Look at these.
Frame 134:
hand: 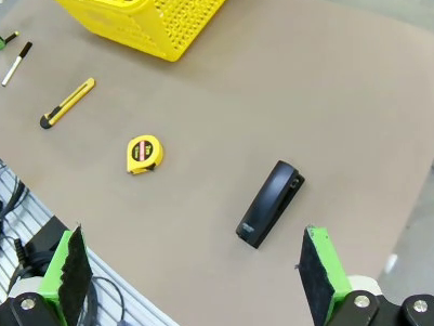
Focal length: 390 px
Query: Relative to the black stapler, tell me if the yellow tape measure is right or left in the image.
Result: left
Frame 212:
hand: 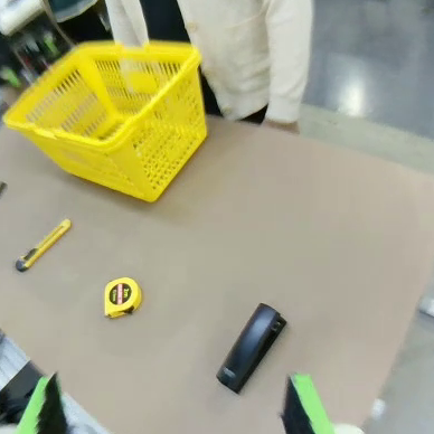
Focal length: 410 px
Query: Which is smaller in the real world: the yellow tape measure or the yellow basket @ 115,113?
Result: the yellow tape measure
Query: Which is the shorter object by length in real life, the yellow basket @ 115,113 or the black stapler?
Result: the black stapler
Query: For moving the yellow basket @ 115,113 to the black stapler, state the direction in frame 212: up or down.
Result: down
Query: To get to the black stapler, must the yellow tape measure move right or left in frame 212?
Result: right
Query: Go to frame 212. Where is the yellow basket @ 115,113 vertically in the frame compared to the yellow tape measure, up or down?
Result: up
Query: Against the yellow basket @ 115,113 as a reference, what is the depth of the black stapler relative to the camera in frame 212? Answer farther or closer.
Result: closer
